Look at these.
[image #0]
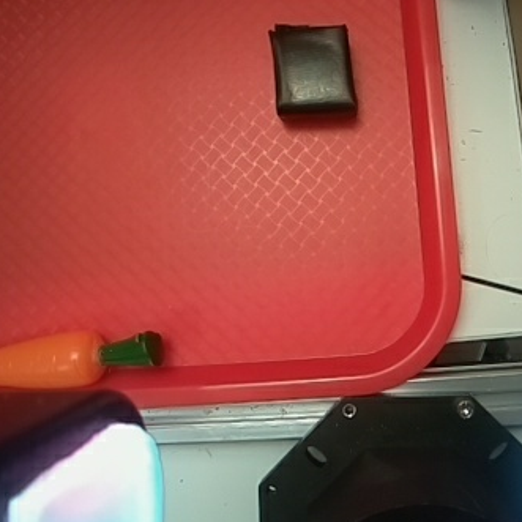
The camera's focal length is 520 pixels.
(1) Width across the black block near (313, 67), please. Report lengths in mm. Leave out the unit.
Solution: 44
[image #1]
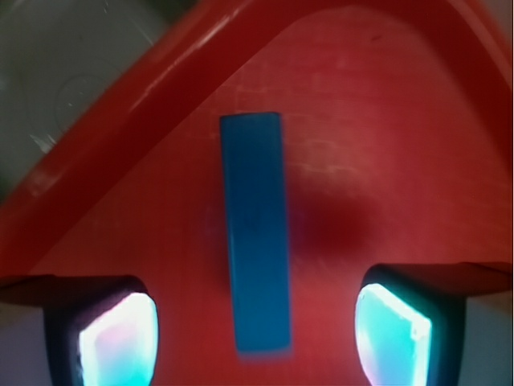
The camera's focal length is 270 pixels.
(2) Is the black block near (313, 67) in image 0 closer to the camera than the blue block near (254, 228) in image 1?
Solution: No
